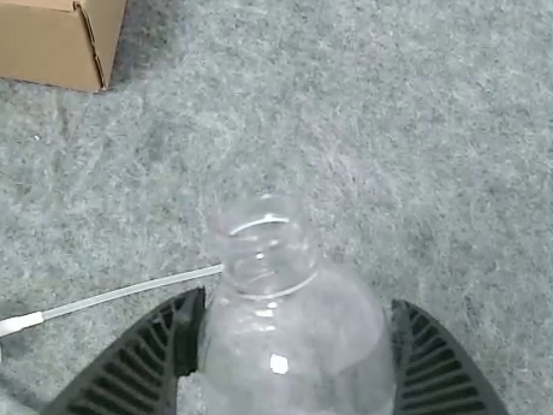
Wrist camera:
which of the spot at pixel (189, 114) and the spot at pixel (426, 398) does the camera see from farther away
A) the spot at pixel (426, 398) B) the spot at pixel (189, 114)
B)
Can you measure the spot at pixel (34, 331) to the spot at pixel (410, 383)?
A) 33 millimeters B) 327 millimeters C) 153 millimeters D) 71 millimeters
C)
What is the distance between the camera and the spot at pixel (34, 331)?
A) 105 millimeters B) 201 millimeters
B)
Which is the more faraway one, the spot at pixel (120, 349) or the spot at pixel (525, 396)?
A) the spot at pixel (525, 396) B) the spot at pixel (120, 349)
A)
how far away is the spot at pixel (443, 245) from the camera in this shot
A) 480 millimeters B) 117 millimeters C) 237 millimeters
C)
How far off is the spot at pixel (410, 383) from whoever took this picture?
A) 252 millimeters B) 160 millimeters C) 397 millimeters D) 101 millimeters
D)
